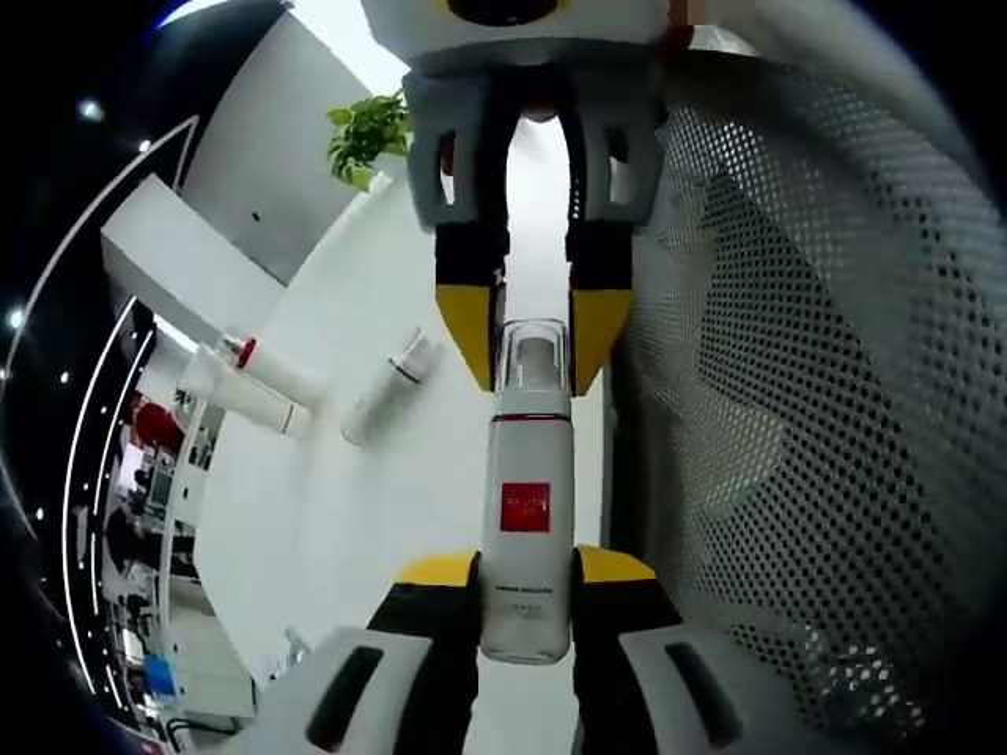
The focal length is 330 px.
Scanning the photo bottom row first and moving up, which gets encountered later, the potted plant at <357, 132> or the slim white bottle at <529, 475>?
the potted plant
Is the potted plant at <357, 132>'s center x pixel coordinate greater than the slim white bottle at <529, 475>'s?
no
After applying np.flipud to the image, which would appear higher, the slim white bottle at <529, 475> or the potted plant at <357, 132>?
the slim white bottle
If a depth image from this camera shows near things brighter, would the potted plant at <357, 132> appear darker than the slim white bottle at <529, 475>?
yes
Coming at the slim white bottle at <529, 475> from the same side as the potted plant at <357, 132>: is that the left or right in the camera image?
left
